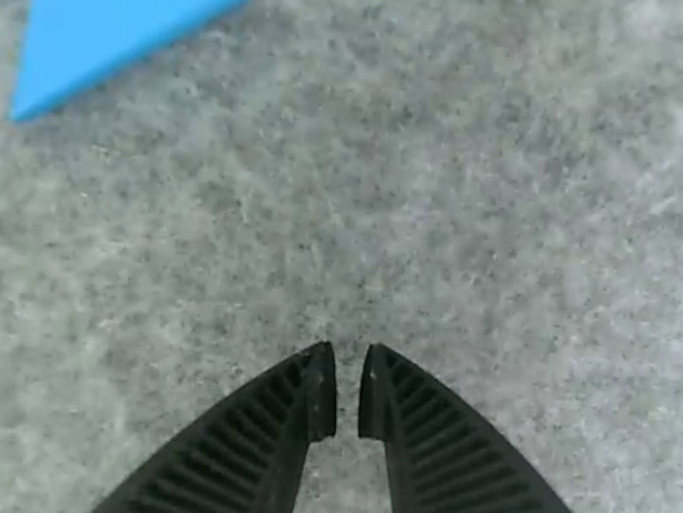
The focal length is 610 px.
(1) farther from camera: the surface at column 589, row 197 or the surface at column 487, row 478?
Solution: the surface at column 589, row 197
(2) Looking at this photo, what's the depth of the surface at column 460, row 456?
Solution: 0.09 m
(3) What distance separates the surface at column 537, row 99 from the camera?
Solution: 0.12 m
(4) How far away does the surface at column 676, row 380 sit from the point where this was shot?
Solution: 0.13 m
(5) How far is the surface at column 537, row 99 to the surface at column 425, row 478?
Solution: 0.08 m
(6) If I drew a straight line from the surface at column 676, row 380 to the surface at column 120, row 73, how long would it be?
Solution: 0.13 m
